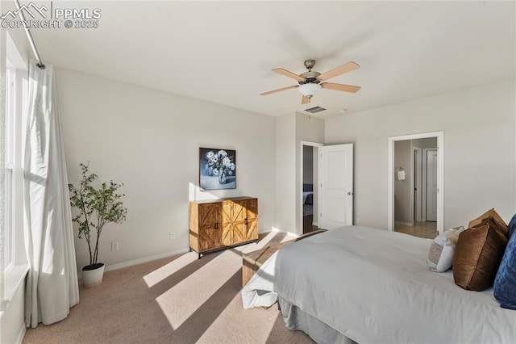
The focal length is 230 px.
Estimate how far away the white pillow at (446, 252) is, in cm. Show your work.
Opposite edges: (450, 228), (435, 272)
Physical size: about 34.5 cm
Size in pixels = sqrt((450 - 435)^2 + (272 - 228)^2) = 46 px
Depth = focal length * physical size / size in pixels = 230 * 34.5 / 46 = 172.5 cm
